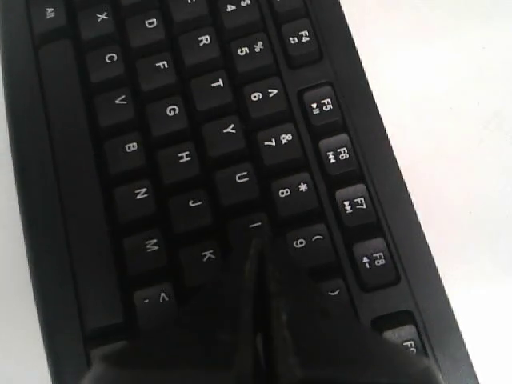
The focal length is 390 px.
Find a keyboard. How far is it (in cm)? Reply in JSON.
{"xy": [161, 112], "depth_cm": 15.3}
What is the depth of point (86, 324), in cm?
14.2
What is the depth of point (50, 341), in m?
0.14
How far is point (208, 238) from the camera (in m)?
0.14
